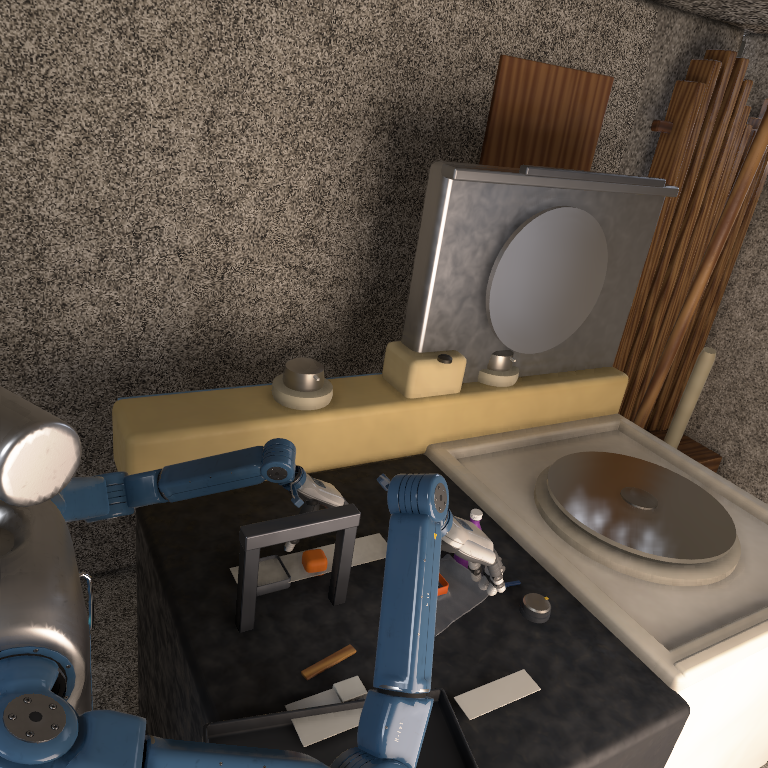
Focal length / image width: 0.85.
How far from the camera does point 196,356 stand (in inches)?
101.31

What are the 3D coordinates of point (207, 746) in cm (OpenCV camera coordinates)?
(-22.7, 46.7, 85.1)

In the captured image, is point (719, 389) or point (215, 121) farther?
point (719, 389)

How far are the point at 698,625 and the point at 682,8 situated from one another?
272.8 cm

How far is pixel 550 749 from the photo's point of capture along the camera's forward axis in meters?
1.363

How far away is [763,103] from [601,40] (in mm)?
1065

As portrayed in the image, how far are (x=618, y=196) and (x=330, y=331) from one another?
1.253 metres

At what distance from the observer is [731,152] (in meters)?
3.189

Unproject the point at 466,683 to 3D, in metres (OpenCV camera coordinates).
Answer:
(0.186, 0.674, 1.486)

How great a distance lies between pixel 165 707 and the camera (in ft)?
5.773

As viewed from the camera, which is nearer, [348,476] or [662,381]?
[348,476]

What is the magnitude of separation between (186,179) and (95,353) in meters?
0.702

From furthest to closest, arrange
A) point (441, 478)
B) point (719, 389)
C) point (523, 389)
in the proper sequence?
point (719, 389)
point (523, 389)
point (441, 478)

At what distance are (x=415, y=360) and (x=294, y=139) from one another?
0.929 meters

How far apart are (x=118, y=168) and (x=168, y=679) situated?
1564 mm

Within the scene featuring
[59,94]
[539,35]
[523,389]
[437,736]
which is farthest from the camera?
[539,35]

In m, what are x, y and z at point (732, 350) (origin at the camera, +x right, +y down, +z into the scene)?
(1.916, -0.184, 3.630)

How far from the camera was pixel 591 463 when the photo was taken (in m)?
2.354

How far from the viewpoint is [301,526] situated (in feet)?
4.811

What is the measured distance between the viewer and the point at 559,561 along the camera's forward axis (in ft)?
6.136

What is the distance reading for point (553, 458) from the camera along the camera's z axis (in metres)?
2.501

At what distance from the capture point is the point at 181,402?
2.024 meters

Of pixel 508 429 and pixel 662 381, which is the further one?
pixel 662 381
